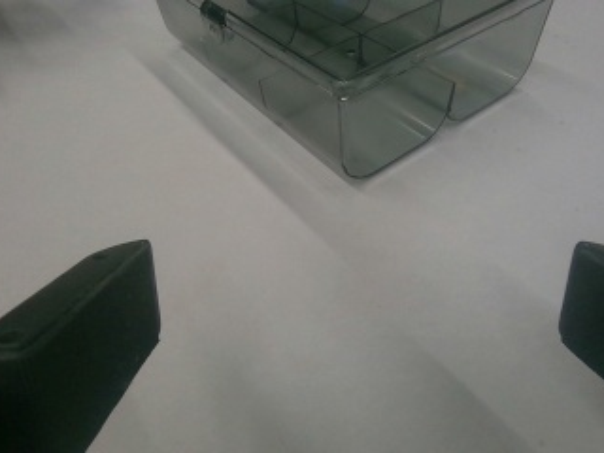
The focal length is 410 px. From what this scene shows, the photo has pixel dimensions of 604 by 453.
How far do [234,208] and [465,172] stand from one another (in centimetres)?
9.9

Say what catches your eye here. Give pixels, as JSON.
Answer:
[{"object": "small latch", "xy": [214, 12]}, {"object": "box", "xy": [357, 65]}]

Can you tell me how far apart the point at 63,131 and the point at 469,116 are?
0.21 m

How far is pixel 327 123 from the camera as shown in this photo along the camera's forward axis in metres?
0.15

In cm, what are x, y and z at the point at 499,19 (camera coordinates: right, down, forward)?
(8.0, -8.4, 16.3)

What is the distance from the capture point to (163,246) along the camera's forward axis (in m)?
0.16

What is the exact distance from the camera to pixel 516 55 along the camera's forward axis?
0.19m

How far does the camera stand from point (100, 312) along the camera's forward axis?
0.07 metres

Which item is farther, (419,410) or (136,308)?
(419,410)

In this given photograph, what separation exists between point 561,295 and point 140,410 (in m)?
0.14

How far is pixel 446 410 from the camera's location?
113mm

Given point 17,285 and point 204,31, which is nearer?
point 17,285

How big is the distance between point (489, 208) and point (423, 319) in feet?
0.19

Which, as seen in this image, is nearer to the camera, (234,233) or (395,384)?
(395,384)

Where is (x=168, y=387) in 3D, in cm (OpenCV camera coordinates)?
(-4.0, 4.9, 12.5)

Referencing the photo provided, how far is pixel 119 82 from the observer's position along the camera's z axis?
250 mm

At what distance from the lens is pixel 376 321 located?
5.22 inches

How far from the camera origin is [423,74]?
0.15m
